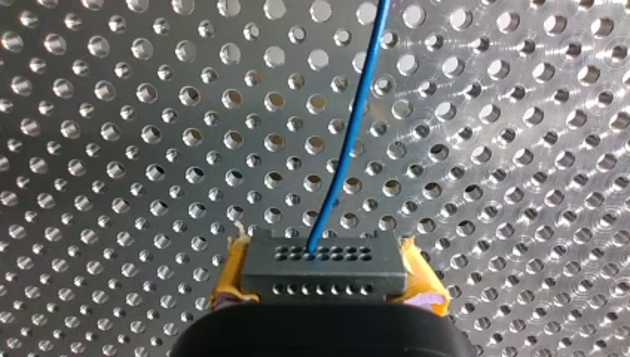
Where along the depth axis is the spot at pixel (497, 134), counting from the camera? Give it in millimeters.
213 millimeters.
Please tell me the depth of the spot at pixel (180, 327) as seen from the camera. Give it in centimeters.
26.7 centimeters.
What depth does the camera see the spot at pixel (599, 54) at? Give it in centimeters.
19.7 centimeters.
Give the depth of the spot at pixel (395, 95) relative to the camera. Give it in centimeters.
20.7 centimeters.
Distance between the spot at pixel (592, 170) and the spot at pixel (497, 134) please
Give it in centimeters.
5.1 centimeters.
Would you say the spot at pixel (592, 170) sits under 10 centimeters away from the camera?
No.
